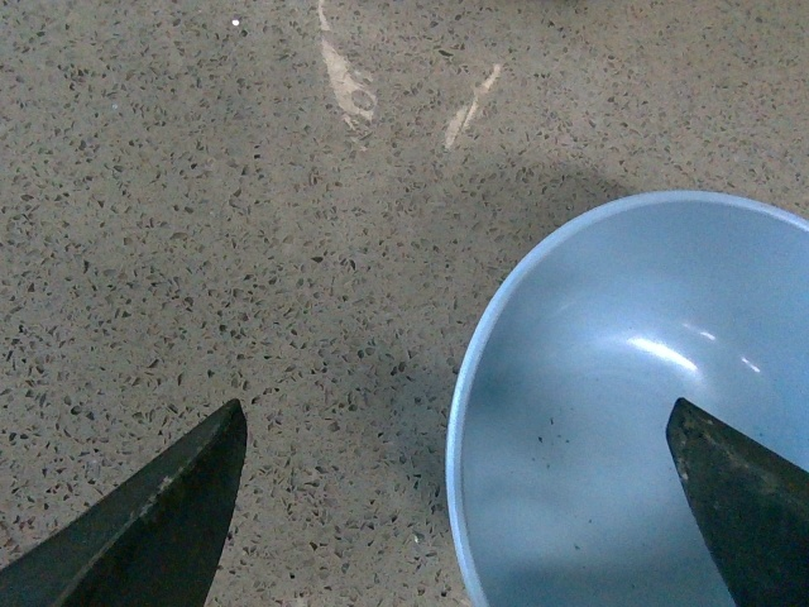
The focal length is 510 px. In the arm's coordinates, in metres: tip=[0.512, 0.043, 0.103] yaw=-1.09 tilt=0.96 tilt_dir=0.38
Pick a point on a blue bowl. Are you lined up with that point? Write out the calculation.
Blue bowl: pixel (666, 296)
Spot straight below the gripper: (448, 417)
Gap right in the picture ≈ 0.079 m
Gap up in the picture ≈ 0.048 m
Picture right, in the arm's axes = (cos(yaw), sin(yaw)) = (cos(-1.09), sin(-1.09)) = (0.462, -0.887)
Picture up, in the arm's axes = (-sin(yaw), cos(yaw)) = (0.887, 0.462)
Move = gap right * picture right + gap up * picture up = 0.079 * (0.462, -0.887) + 0.048 * (0.887, 0.462) = (0.079, -0.048) m
New position = tip + move = (0.512, 0.043) + (0.079, -0.048) = (0.591, -0.005) m
Length of the move = sqrt(0.079^2 + (-0.048)^2) = 0.092 m
Lined up (within 0.02 m)? 0.092 >= 0.02, so no
